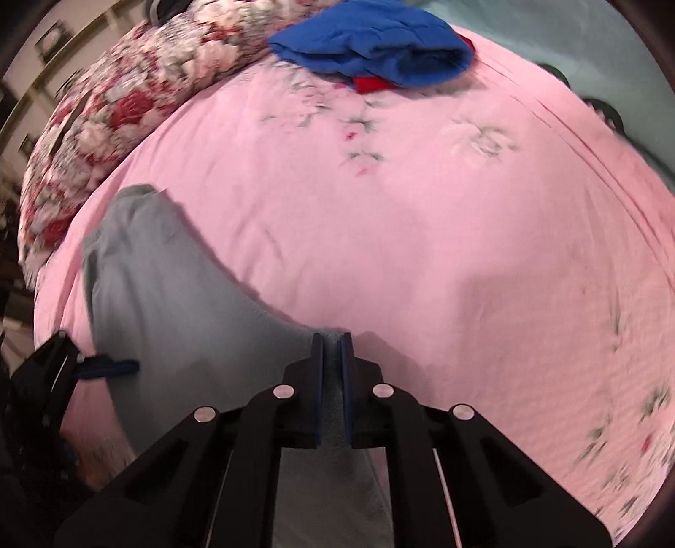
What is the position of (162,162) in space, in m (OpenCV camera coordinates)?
(-0.210, -0.137, 0.245)

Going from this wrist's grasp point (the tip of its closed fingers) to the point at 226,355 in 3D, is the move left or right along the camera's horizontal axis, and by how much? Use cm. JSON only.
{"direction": "left", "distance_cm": 6.6}

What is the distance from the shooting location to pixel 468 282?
13.6cm

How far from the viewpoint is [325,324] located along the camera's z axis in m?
0.146

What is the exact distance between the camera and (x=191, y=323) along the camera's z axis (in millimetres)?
154

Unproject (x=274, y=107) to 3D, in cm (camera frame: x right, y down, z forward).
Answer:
(-6.2, -17.6, 22.7)

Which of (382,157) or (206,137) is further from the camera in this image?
(206,137)

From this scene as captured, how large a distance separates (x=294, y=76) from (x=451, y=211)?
0.812 ft

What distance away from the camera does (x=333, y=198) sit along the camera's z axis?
0.173 m

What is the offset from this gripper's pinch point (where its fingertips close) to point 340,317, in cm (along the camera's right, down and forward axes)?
(0.3, -1.2, 1.7)

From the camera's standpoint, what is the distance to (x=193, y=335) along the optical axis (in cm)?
15.0

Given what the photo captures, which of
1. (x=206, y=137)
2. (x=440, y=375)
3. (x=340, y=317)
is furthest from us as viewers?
(x=206, y=137)

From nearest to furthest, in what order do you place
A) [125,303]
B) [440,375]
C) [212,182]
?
[440,375] < [125,303] < [212,182]

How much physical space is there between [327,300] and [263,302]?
0.136 feet

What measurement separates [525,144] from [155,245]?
1.054 ft

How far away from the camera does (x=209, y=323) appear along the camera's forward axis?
0.151 m

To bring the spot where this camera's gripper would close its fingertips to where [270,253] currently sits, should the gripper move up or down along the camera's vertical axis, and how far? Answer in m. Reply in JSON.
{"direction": "up", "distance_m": 0.051}

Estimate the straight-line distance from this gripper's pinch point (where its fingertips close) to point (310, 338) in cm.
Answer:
1.6

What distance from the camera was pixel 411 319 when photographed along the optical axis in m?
0.137

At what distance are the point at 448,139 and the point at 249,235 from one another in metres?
0.169

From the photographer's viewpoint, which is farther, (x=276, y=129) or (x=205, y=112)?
(x=205, y=112)

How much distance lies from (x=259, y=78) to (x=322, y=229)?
0.867 ft

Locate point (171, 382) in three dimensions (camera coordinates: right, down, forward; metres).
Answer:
(-0.112, 0.074, 0.142)

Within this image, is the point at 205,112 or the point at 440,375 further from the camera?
the point at 205,112

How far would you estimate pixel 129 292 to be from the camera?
0.170m

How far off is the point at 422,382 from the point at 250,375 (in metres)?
0.095

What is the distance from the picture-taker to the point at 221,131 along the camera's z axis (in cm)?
23.5
